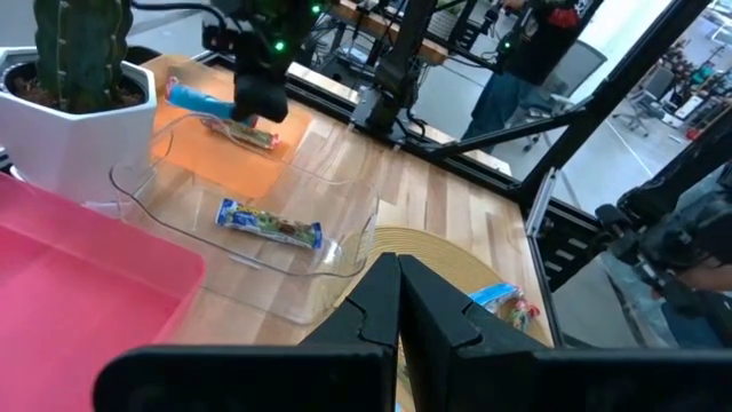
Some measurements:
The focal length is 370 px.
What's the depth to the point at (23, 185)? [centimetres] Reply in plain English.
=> The point at (23, 185) appears at a camera distance of 34 centimetres.
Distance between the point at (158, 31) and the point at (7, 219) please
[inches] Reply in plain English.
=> The point at (158, 31) and the point at (7, 219) are 117 inches apart.
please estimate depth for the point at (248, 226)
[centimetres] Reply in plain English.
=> The point at (248, 226) lies at roughly 46 centimetres from the camera.
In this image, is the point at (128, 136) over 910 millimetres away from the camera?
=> no
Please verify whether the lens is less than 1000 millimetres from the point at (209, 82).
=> yes
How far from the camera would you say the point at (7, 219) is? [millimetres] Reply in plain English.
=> The point at (7, 219) appears at a camera distance of 359 millimetres.
